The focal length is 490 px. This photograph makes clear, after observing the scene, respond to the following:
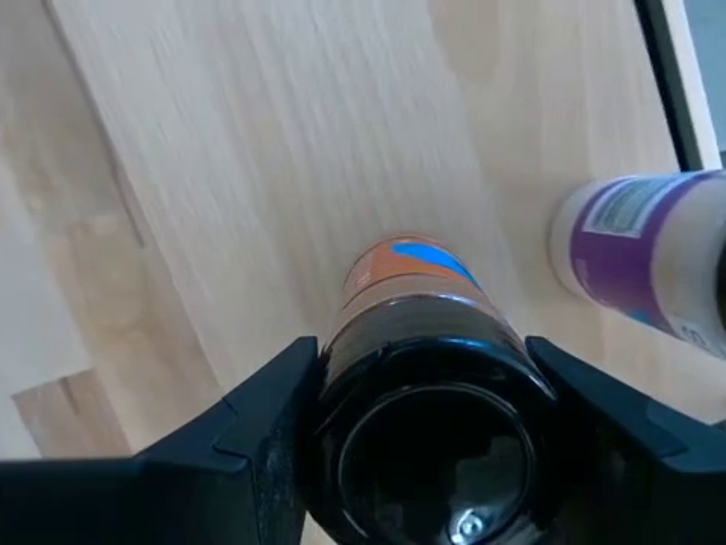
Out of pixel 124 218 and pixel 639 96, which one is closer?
pixel 639 96

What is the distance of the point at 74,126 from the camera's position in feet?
0.73

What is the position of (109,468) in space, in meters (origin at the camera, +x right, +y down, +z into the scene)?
(-0.018, 0.014, 0.035)

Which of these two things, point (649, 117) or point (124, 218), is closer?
point (649, 117)

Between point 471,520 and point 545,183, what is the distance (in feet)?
0.46

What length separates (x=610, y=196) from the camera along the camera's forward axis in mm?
151

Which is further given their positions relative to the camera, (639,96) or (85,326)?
(85,326)

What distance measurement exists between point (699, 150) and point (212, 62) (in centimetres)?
19.4

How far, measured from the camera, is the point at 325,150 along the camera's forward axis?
0.595ft

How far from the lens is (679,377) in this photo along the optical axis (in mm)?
193

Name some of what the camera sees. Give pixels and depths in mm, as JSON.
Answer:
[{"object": "shelf", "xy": [186, 182], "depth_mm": 183}]

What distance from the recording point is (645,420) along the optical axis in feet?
0.22

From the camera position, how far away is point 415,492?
2.92 inches

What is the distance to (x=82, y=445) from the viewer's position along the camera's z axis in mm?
243

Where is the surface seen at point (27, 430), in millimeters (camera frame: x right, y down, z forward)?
(-165, 78, 242)

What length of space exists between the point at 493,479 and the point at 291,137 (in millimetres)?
142

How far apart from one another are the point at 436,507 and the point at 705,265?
3.04 inches

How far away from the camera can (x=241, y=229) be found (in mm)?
185
